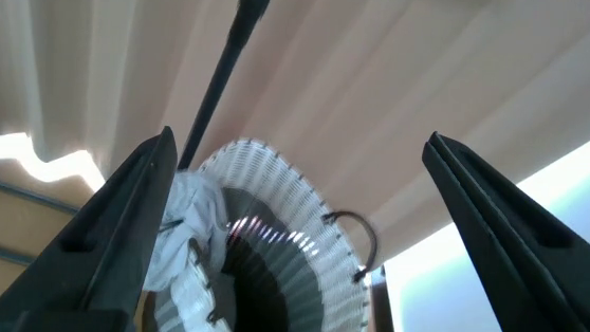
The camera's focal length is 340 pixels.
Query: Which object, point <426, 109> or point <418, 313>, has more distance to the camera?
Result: point <418, 313>
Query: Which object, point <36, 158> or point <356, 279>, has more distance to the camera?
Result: point <36, 158>
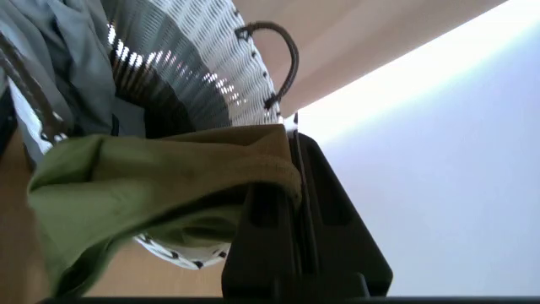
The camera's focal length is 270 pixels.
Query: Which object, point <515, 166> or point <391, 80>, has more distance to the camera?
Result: point <391, 80>
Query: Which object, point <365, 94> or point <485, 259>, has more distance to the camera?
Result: point <365, 94>
